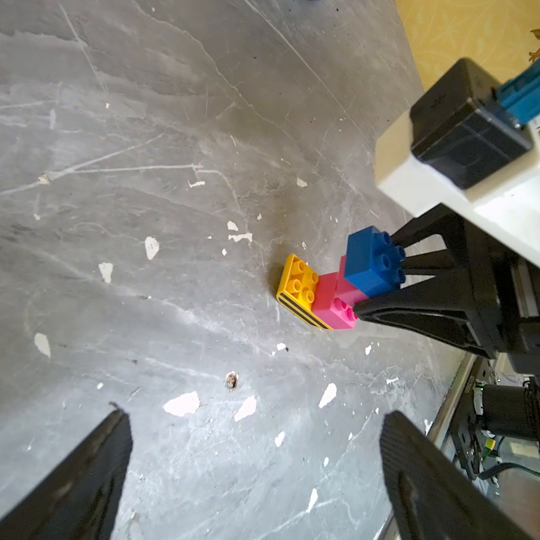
Of the yellow brick at pixel (298, 282) and the blue brick at pixel (373, 263), which do my fingertips lie closer to?
Answer:
The blue brick.
